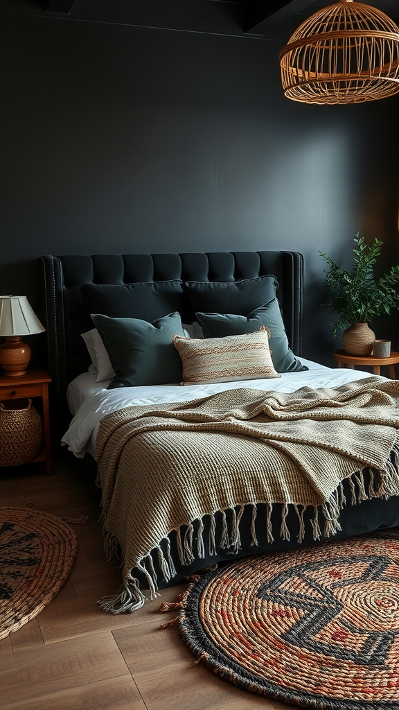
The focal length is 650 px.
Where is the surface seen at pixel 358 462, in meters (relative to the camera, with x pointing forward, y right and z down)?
(2.67, 0.65, 0.44)

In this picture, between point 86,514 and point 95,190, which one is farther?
point 95,190

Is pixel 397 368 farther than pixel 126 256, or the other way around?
pixel 397 368

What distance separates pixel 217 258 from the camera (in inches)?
177

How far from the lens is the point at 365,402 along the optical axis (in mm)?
3201

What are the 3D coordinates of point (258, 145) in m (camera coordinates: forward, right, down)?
(4.66, 0.42, -1.50)

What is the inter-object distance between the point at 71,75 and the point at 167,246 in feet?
4.09

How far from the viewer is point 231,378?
12.4 ft

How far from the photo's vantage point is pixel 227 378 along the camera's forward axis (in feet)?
12.4

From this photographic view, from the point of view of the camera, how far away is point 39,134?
411 cm

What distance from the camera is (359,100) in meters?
3.32

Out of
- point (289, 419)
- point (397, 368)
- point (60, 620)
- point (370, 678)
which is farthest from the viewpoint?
point (397, 368)

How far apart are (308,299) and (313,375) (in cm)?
111

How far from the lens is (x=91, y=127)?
4.23m

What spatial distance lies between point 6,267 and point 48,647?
8.36ft

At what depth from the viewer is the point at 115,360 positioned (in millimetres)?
3805

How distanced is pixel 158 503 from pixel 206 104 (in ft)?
10.1

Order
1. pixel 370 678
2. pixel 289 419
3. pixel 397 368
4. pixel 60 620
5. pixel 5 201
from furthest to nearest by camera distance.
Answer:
pixel 397 368, pixel 5 201, pixel 289 419, pixel 60 620, pixel 370 678

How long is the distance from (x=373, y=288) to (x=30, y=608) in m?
3.23

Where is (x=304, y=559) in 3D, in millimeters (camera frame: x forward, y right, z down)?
(2723, 440, 857)

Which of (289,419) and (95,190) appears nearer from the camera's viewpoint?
(289,419)

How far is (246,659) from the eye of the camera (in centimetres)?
212

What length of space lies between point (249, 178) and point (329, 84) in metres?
0.94
